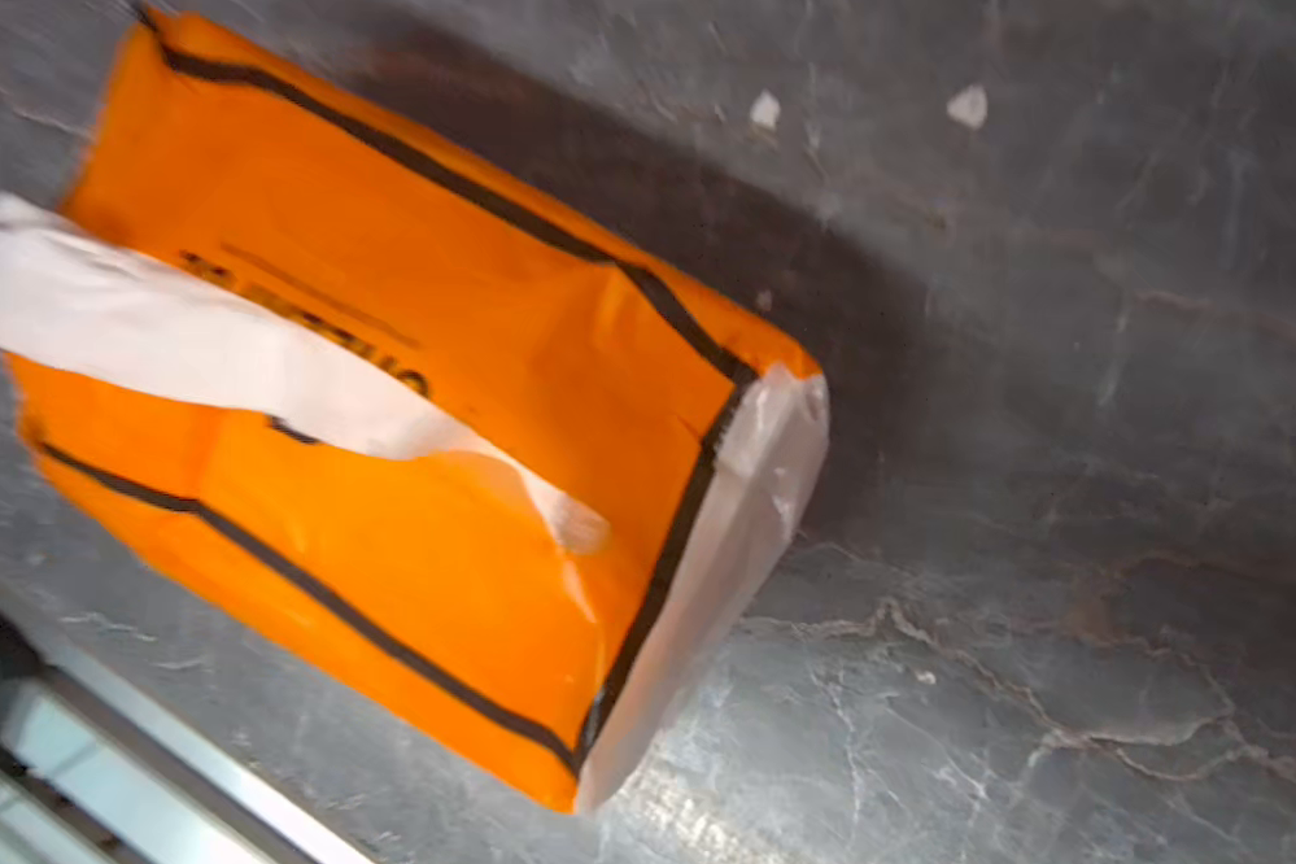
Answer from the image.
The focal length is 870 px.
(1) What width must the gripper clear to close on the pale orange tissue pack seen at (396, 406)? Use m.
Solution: 0.097 meters or so.
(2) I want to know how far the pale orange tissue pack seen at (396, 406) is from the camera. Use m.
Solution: About 0.142 meters from the camera.
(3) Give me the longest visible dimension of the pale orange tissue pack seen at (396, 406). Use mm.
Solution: 140 millimeters or so.
